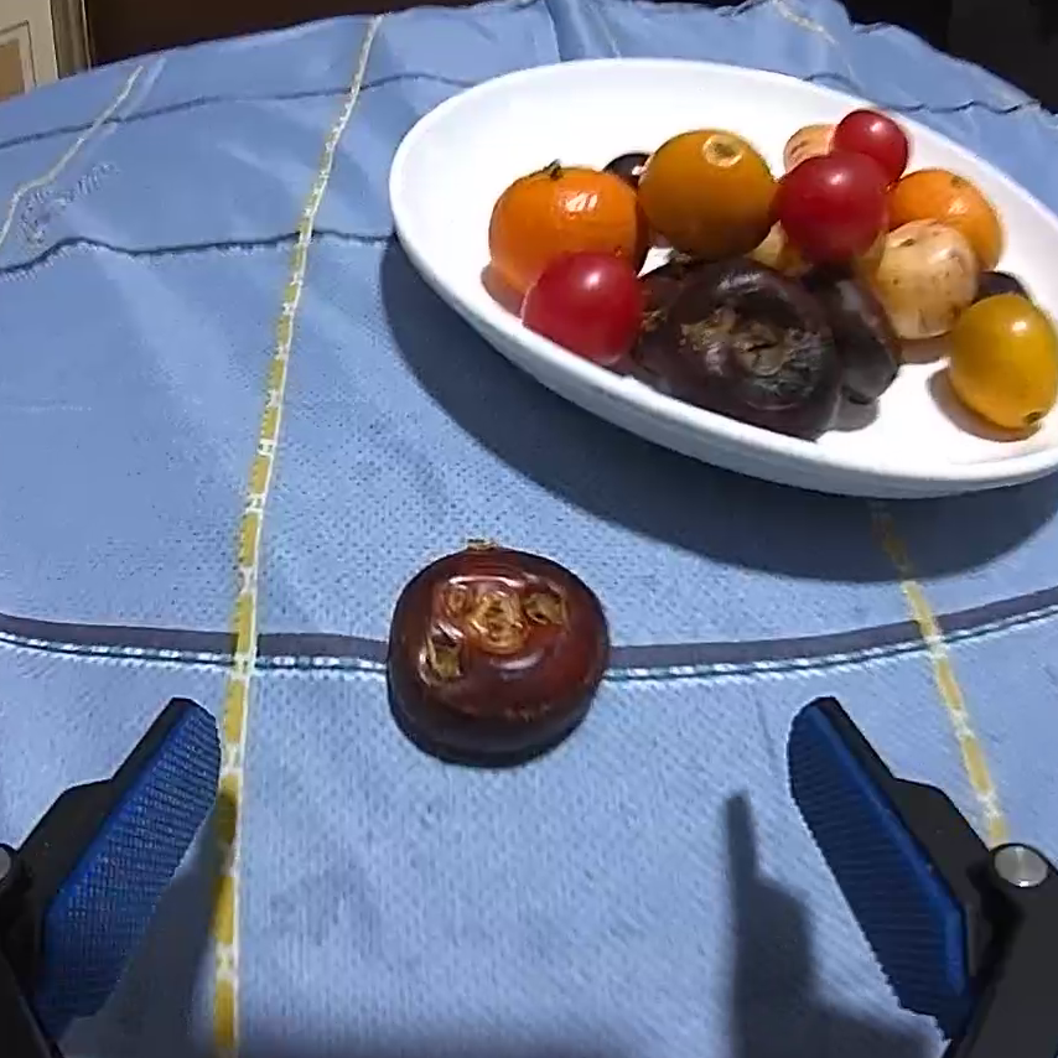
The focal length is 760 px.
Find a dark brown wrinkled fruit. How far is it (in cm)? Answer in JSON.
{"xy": [498, 652], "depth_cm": 13.5}
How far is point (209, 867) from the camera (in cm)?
12.8
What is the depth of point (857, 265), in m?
0.18
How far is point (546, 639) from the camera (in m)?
0.14
